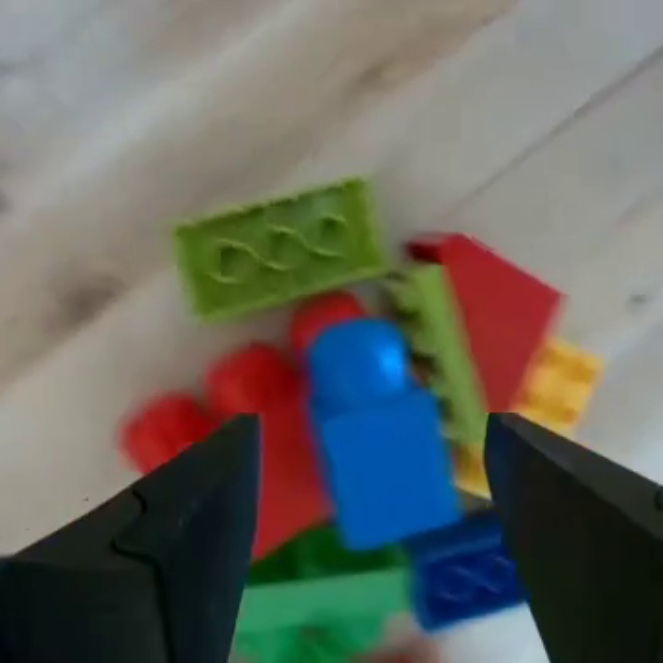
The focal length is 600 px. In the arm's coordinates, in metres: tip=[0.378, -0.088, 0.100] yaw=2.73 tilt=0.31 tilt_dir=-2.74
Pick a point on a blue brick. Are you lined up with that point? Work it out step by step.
Blue brick: at (376, 433)
Where the gripper would land: (321, 382)
Offset right in the image ≈ 0.014 m
Offset up in the image ≈ -0.014 m
Image right, in the arm's axes = (cos(yaw), sin(yaw)) = (cos(2.73), sin(2.73)) = (-0.916, 0.400)
Image up, in the arm's axes = (-sin(yaw), cos(yaw)) = (-0.400, -0.916)
Move = offset right × image right + offset up × image up = 0.014 × (-0.916, 0.400) + (-0.014) × (-0.400, -0.916) = (-0.007, 0.018) m
Target = tip + move = (0.378, -0.088) + (-0.007, 0.018) = (0.371, -0.070) m
Length of the move = √((-0.007)² + 0.018²) = 0.019 m
Lined up (within 0.02 m)? 0.019 < 0.02, so yes
